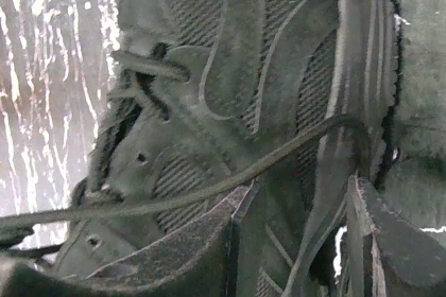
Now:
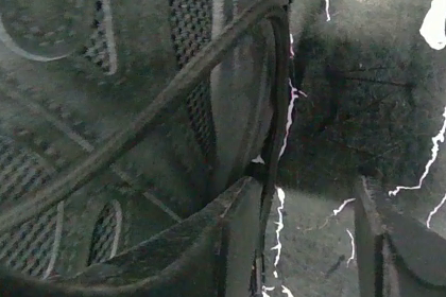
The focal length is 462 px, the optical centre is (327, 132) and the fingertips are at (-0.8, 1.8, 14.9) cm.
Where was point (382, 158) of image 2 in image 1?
[435, 195]
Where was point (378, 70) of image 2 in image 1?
[429, 119]
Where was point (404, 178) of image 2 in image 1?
out of view
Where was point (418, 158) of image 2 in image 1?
out of view
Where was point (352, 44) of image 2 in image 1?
[409, 98]
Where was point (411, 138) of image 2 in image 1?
out of view
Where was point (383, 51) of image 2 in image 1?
[433, 104]
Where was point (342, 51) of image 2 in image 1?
[403, 104]
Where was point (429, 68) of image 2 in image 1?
out of view
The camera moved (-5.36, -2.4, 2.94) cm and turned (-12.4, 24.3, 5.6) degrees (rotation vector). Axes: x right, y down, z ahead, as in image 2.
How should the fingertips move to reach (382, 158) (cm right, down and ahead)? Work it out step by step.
Match in image 1: (435, 195)
Lens distortion: small
With the camera's turn undone = (435, 195) rotated by (12.4, -24.3, -5.6) degrees = (236, 92)
Shift in x = 236 - 382 = -146 px
Pixels from centre = 236 - 327 = -91 px
Depth = (focal length × move right - pixels from centre × move ahead) / shift = (462 × (-5.36) - (-91) × 2.94) / (-146) = (-2476.32 - (-267.54)) / (-146) = -2208.78 / (-146) = 15.1 cm
Right of the camera = (x - centre x) × depth / focal length = (382 - 327) × 15.1 / 462 = 1.8 cm
Down from the camera = (y - centre y) × depth / focal length = (158 - 132) × 15.1 / 462 = 0.8 cm
Offset = (right, down, depth) - fingertips = (1.8, 0.8, 15.1) - (-0.8, 1.8, 14.9) = (2.6, -1.0, 0.2) cm
Is that point where the fingertips would close? maybe
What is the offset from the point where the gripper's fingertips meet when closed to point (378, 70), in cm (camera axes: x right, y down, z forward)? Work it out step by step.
Match in image 1: (429, 119)
Lens distortion: small
With the camera's turn undone = (429, 119) rotated by (12.4, -24.3, -5.6) degrees = (223, 15)
Shift in x = 223 - 378 = -155 px
Pixels from centre = 223 - 327 = -104 px
Depth = (focal length × move right - pixels from centre × move ahead) / shift = (462 × (-5.36) - (-104) × 2.94) / (-155) = (-2476.32 - (-305.76)) / (-155) = -2170.56 / (-155) = 14.0 cm
Right of the camera = (x - centre x) × depth / focal length = (378 - 327) × 14.0 / 462 = 1.5 cm
Down from the camera = (y - centre y) × depth / focal length = (70 - 132) × 14.0 / 462 = -1.9 cm
Offset = (right, down, depth) - fingertips = (1.5, -1.9, 14.0) - (-0.8, 1.8, 14.9) = (2.3, -3.7, -0.9) cm
Is that point where the fingertips would close? no
